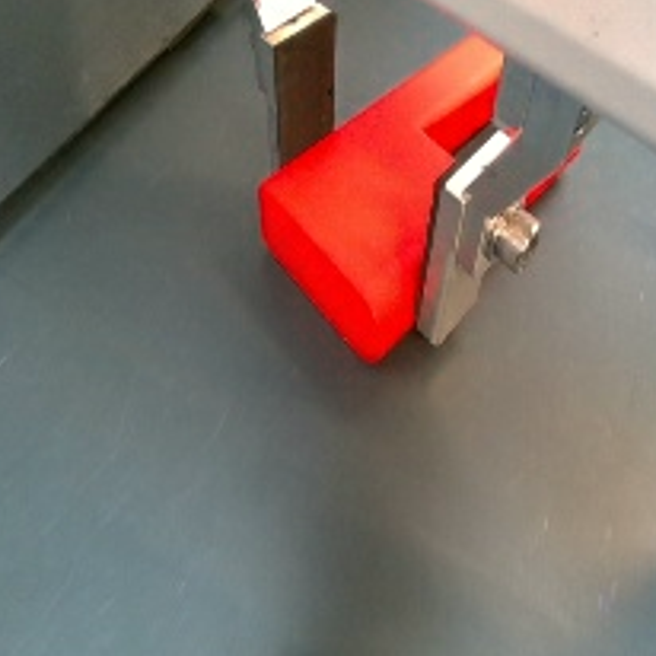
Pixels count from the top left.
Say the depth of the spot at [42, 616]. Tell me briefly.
The camera is separated from the spot at [42, 616] by 4.3in.
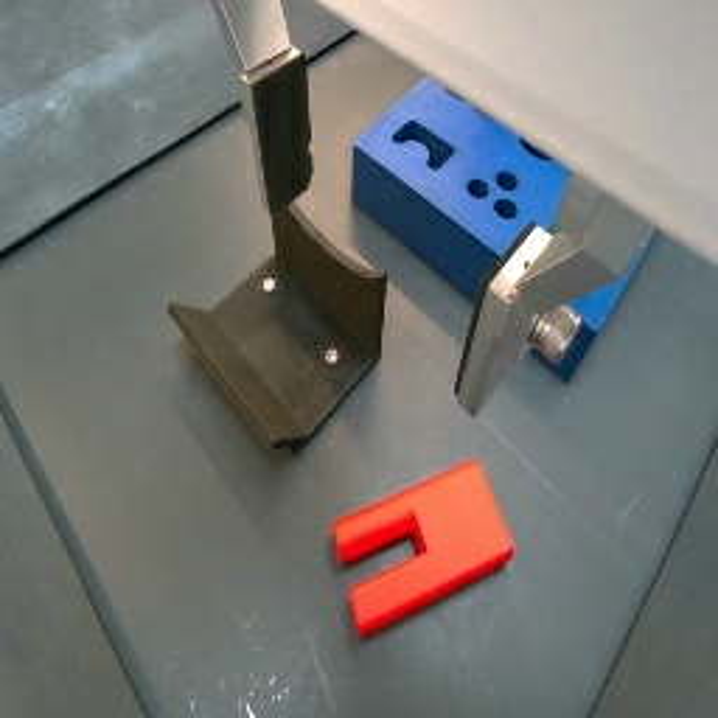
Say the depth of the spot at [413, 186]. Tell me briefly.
The camera is separated from the spot at [413, 186] by 14.1in.
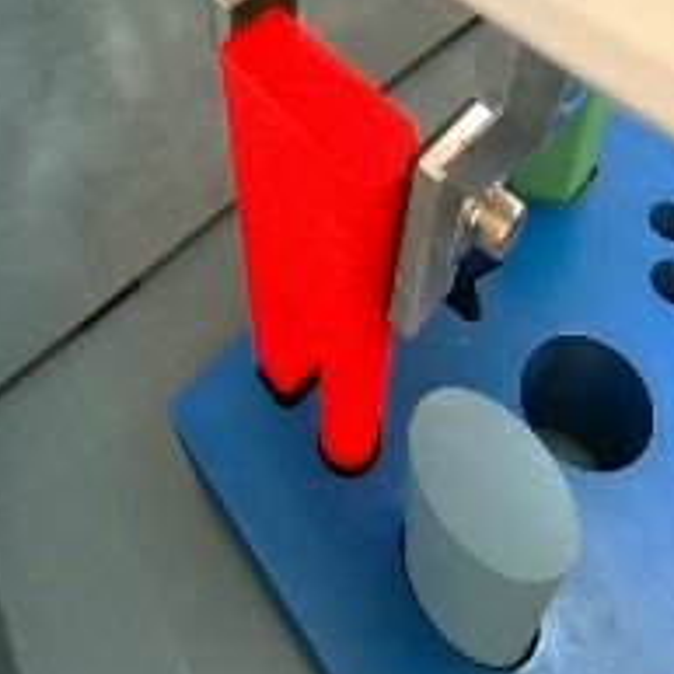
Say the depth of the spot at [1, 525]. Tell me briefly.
The camera is separated from the spot at [1, 525] by 9.6in.
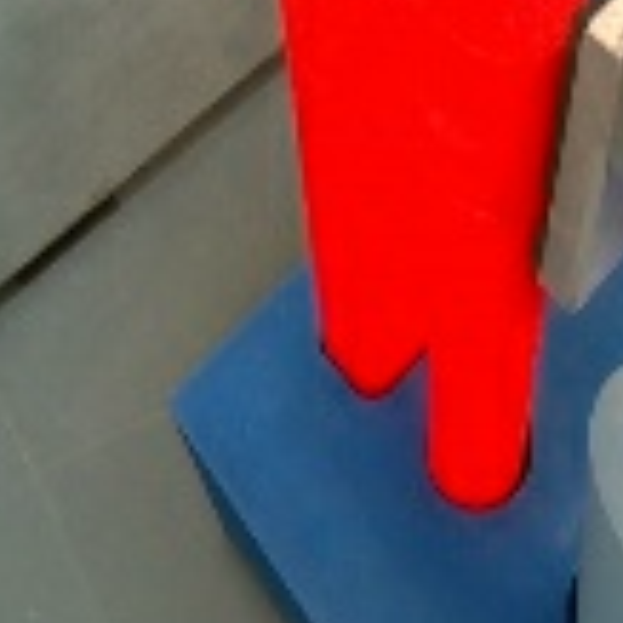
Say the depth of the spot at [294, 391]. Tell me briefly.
The camera is separated from the spot at [294, 391] by 8.1in.
